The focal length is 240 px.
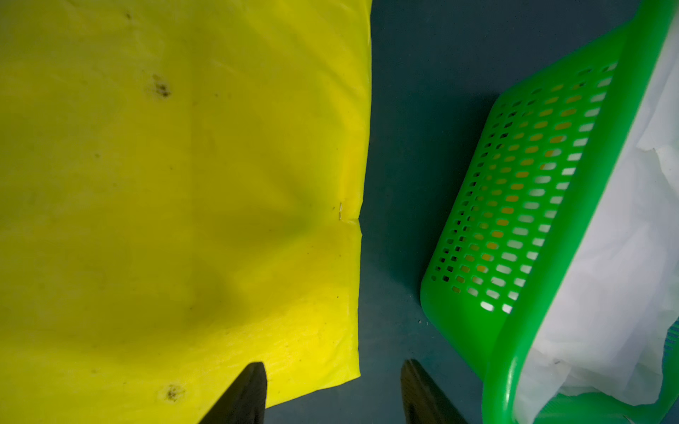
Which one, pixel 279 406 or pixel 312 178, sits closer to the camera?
pixel 312 178

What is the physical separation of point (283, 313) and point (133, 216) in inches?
3.42

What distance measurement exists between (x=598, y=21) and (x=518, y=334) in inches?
11.70

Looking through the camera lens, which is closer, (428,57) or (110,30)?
(110,30)

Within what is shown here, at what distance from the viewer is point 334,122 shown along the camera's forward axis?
0.419ft

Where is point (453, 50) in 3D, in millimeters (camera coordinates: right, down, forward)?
(83, -111, 169)

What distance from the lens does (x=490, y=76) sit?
18.5 cm

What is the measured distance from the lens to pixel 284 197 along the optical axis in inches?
5.06

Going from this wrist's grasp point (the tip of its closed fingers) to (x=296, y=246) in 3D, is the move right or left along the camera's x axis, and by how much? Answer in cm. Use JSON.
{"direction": "left", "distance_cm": 2.3}

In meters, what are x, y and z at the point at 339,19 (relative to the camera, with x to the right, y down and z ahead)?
(0.001, -0.088, 0.113)

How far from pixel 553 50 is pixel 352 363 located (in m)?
0.296

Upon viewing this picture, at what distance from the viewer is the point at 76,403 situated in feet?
0.361

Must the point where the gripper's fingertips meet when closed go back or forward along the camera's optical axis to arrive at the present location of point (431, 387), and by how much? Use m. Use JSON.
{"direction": "back", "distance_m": 0.022}

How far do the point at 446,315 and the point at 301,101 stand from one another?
0.156 m

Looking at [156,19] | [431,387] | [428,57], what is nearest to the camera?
[431,387]

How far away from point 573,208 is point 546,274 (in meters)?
0.030

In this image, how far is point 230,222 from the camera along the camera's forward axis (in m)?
0.122

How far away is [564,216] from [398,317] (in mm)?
133

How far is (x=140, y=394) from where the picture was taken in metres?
0.120

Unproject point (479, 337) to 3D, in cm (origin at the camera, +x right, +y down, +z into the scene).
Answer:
(8.2, 6.5, 13.6)

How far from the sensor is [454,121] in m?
0.181

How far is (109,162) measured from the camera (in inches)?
3.81

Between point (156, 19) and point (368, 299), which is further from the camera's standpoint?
point (368, 299)

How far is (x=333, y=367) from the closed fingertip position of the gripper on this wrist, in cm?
8.4

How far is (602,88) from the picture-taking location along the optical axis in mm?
121

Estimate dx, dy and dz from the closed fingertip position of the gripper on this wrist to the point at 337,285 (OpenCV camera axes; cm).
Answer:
(0.0, -0.9, 5.5)

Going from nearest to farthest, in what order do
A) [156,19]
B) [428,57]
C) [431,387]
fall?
[431,387], [156,19], [428,57]
